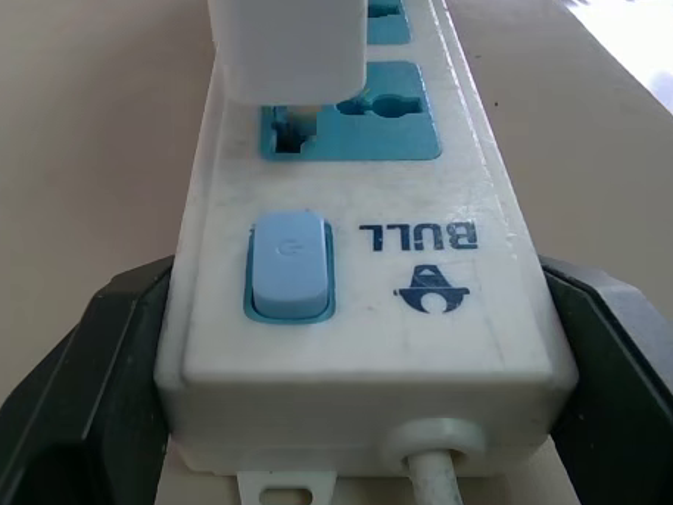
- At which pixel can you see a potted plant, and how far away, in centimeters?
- I can't find the potted plant in this picture.
- Where in the image do you see a blue socket, and how far from the camera (in centimeters)?
- <354, 119>, 11.3 centimetres
- Calculate the distance from the point at <277, 18> to the blue switch at <286, 262>. Reply in plain English.
- The point at <277, 18> and the blue switch at <286, 262> are 3.5 centimetres apart.
